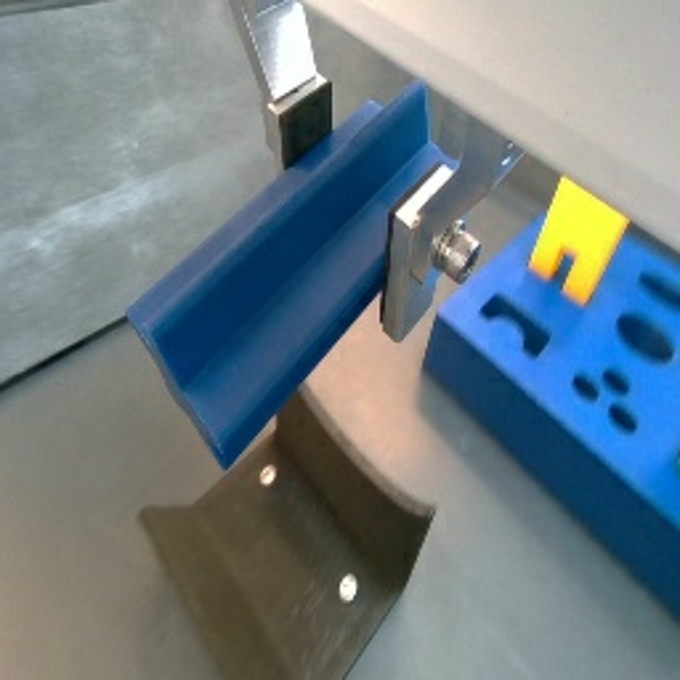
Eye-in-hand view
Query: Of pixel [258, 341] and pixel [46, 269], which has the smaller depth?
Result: Pixel [258, 341].
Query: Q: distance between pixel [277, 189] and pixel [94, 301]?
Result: About 27.9 cm.
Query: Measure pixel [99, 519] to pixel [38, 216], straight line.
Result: About 19.1 cm.
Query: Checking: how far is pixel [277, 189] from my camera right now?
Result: About 12.7 cm.
